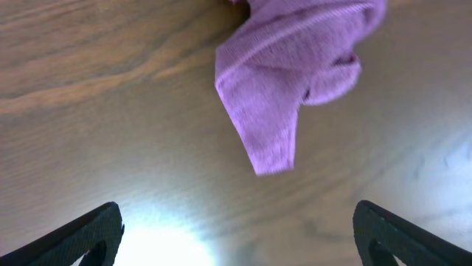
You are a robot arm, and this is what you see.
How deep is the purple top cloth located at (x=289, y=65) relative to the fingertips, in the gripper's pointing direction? 0.132 metres
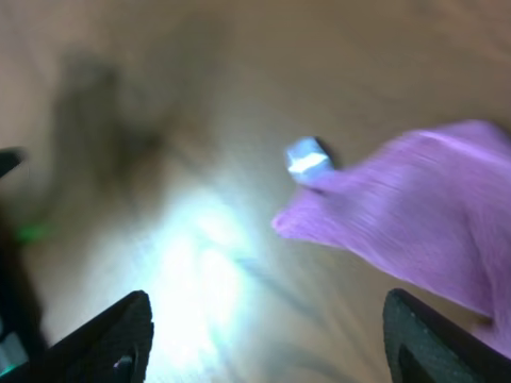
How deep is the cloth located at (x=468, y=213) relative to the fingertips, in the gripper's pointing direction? 0.110 metres
